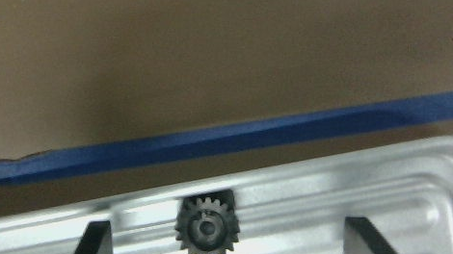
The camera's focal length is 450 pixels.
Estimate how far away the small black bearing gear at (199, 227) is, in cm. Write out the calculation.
Physical size ≈ 2.1 cm
Endpoints: (177, 222), (237, 237)
Apparent size = √((237 - 177)² + (237 - 222)²) = 62 px
Distance from the camera = focal length · physical size / apparent size = 450 · 2.1 / 62 = 15.2 cm
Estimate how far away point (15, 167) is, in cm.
16.1
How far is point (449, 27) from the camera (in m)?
0.158
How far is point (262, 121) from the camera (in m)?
0.159
